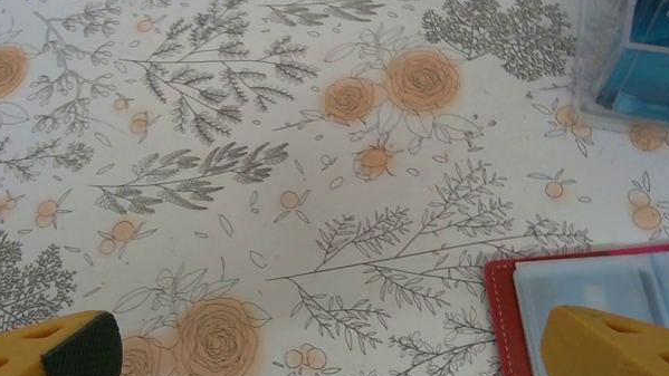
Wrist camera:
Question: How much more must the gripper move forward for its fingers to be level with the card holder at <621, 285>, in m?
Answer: About 0.086 m.

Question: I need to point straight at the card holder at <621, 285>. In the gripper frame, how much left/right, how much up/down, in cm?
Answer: 13.3 cm to the right, 6.0 cm down.

